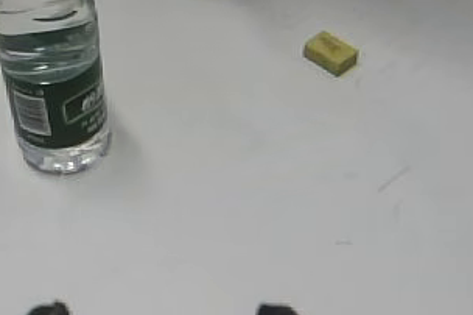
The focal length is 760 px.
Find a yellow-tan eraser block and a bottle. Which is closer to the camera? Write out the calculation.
Yellow-tan eraser block: pixel (325, 50), depth ≈ 52.4 cm
Bottle: pixel (45, 38), depth ≈ 39.9 cm
Depths: 39.9 < 52.4
Closer to the camera: bottle
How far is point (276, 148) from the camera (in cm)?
48.0
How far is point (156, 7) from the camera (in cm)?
58.8
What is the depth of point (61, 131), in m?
0.44
